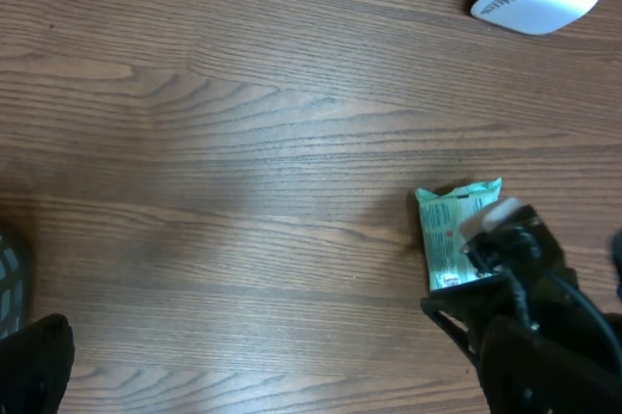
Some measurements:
Prompt: Q: in the gripper's own frame, how should the end effector translate to align with the white barcode scanner seen at (534, 8)? A rough figure will do.
Response: 0.23 m right, then 0.08 m up

Prompt: The green snack packet seen at (449, 209): left or right of the hand?
Response: Right

Prompt: Depth of the green snack packet seen at (449, 209) from the viewer? A rough figure will do.
Response: 0.38 m

Prompt: I need the approach-axis distance from the fingertips to the white barcode scanner seen at (534, 8). A rough figure will do.
Response: 0.31 m

